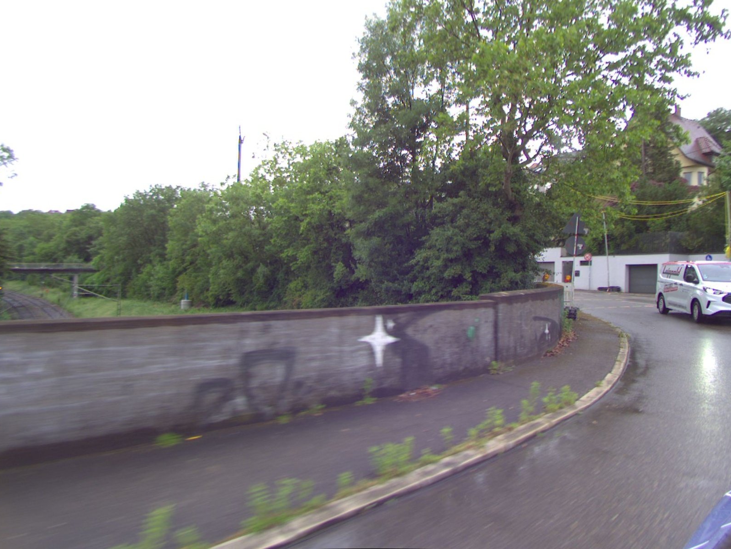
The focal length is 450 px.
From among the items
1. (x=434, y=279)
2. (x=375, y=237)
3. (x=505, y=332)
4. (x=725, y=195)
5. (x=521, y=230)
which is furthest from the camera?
(x=725, y=195)

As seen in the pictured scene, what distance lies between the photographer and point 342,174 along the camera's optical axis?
2069 centimetres

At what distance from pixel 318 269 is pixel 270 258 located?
30.7ft

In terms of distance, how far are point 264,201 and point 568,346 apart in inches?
1344

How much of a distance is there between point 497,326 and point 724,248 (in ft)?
107

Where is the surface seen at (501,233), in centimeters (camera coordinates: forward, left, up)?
(1399, -422, 124)

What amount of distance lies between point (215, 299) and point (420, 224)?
34.0 metres

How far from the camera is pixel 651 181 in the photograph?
33.1 meters

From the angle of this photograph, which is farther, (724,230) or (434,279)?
(724,230)

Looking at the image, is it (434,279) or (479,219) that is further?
(434,279)

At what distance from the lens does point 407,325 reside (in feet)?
17.3

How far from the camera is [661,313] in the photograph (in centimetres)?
1620

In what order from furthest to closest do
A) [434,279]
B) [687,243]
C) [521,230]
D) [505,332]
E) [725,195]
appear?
[687,243]
[725,195]
[434,279]
[521,230]
[505,332]

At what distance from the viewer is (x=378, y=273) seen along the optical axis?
19560 mm

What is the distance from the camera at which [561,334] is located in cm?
909

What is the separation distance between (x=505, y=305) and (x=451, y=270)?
8935mm

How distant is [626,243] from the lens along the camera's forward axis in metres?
33.6

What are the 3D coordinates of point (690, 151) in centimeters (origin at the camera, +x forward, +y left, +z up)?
(4050, -2957, 1080)

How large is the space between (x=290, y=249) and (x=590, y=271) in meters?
24.2

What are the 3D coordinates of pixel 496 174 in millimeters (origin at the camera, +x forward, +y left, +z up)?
(15708, -4573, 3374)

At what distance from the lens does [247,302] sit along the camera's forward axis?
140 feet

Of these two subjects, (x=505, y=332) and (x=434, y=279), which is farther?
(x=434, y=279)

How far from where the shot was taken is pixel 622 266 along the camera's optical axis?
112 ft
